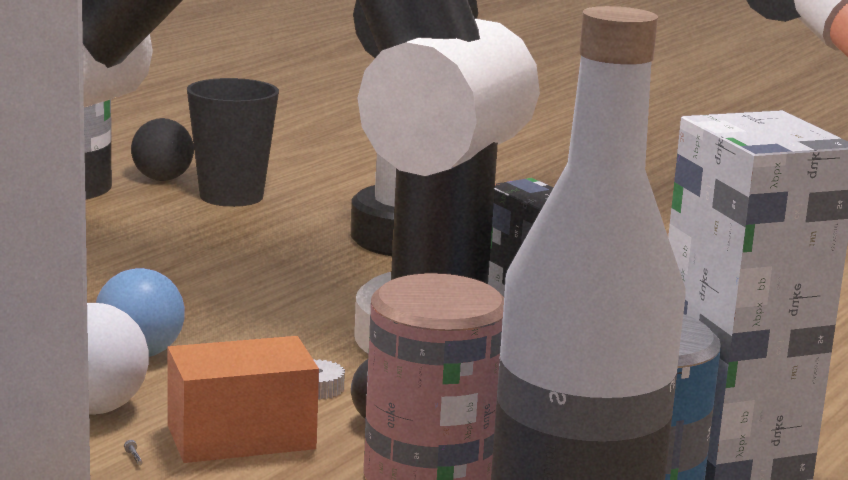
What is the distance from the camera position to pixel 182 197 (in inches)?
53.75

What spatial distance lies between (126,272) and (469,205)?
22.0 centimetres

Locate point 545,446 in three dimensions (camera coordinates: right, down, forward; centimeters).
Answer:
(5.1, 8.6, 69.0)

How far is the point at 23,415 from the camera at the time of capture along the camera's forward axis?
79.4 cm

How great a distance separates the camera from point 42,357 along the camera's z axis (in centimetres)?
79.3

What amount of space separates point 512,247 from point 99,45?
31.6 centimetres

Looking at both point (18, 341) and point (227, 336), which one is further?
point (227, 336)

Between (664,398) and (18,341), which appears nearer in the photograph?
(664,398)

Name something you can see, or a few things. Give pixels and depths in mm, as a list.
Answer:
- ball (147, 305): 1027 mm
- can (432, 378): 861 mm

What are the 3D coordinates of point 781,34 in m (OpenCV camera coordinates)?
(0.454, -0.261, 2.103)

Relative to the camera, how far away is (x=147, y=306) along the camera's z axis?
40.42 inches

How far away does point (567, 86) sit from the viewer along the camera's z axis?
1789 millimetres

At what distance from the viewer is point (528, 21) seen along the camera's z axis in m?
2.098

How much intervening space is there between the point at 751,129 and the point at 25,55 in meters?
0.370

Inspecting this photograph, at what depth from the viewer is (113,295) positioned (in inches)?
40.56

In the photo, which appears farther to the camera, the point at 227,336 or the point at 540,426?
the point at 227,336

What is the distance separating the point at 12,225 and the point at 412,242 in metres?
0.345

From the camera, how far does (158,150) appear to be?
137.3 centimetres
